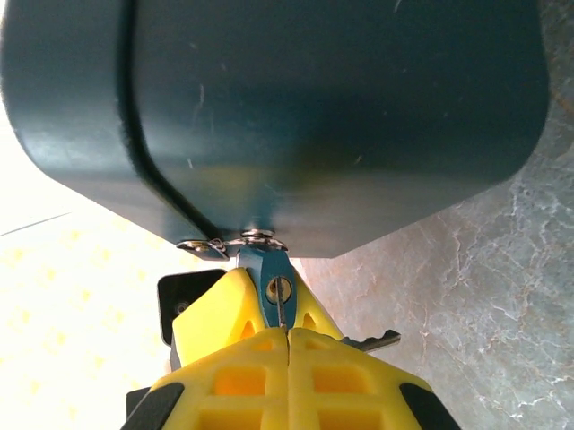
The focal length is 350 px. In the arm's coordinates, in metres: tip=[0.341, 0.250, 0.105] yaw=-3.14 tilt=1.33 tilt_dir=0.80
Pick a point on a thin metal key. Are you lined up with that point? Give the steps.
Thin metal key: at (282, 309)
Going straight down, the gripper lands at: (572, 235)
Offset right in the image ≈ -0.010 m
Offset up in the image ≈ -0.008 m
Image right, in the arm's axes = (cos(yaw), sin(yaw)) = (cos(-3.14), sin(-3.14)) = (-1.000, -0.002)
Image up, in the arm's axes = (-sin(yaw), cos(yaw)) = (0.002, -1.000)
Move = offset right × image right + offset up × image up = -0.010 × (-1.000, -0.002) + (-0.008) × (0.002, -1.000) = (0.010, 0.008) m
Goal = tip + move = (0.341, 0.250) + (0.010, 0.008) = (0.351, 0.258) m
Distance to move = √(0.010² + 0.008²) = 0.013 m
Lined up (within 0.02 m)? 0.013 < 0.02, so yes
